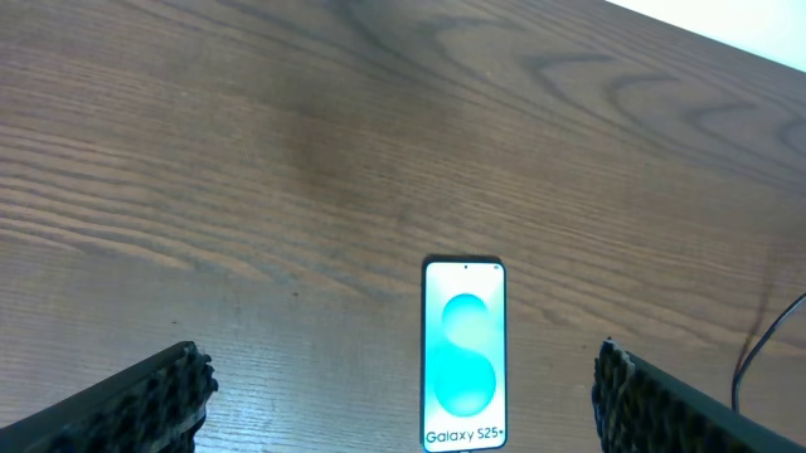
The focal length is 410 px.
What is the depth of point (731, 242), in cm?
44.4
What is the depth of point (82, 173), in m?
0.301
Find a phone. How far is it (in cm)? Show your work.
Location: (462, 354)
Opposite edges: (421, 353), (505, 353)
Size in pixels = 505 - 421 = 84 px
Real size ≈ 7.5 cm
Distance from the camera = focal length · real size / size in pixels = 410 · 7.5 / 84 = 36.6 cm
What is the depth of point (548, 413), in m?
0.367
